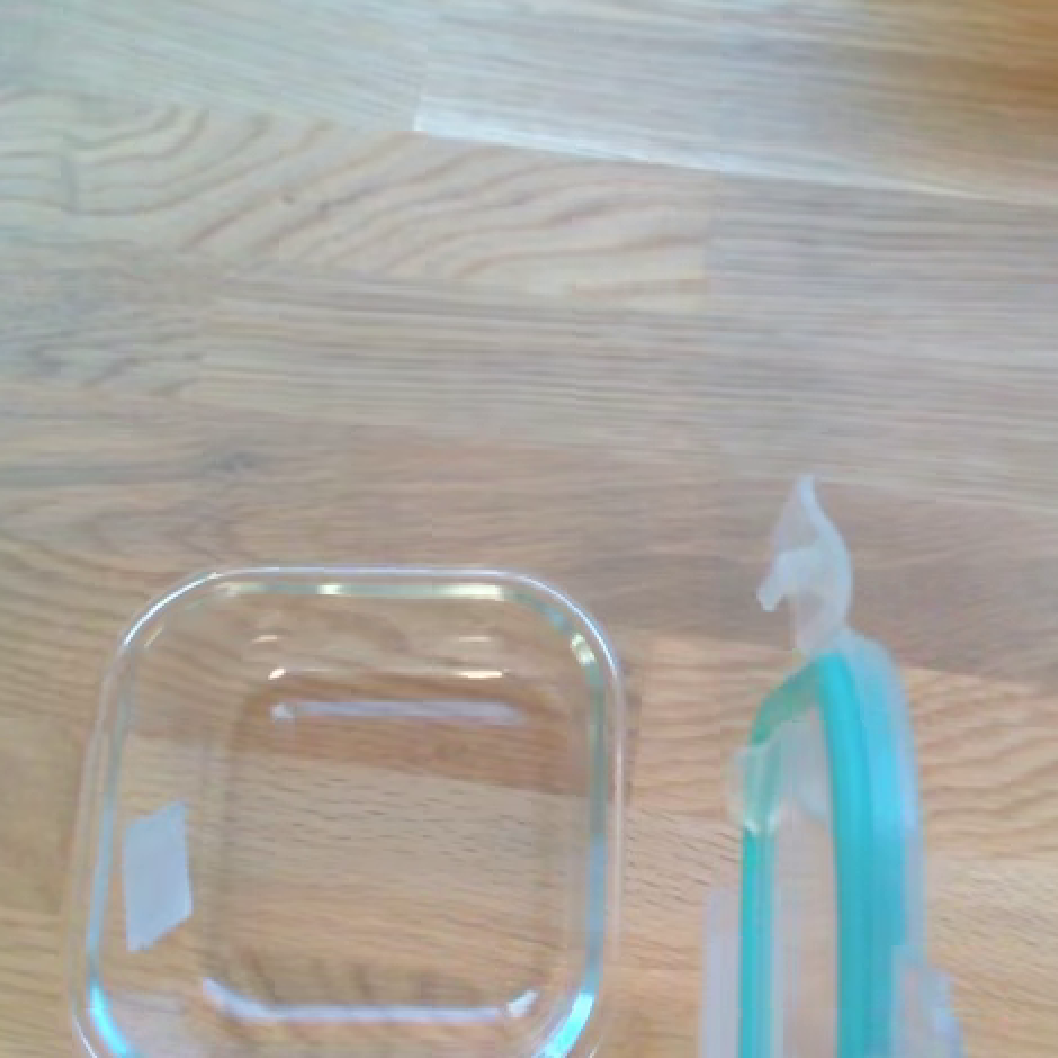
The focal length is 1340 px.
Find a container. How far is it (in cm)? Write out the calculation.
Position in the image: (354, 822)
Endpoints: (77, 823), (617, 823)
Size in the image = 617 - 77 = 540 px
Actual size ≈ 14.8 cm
Depth = focal length · actual size / size in the image = 1340 · 14.8 / 540 = 36.7 cm
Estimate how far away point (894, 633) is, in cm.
38.5
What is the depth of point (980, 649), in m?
0.38
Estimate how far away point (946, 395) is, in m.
0.41
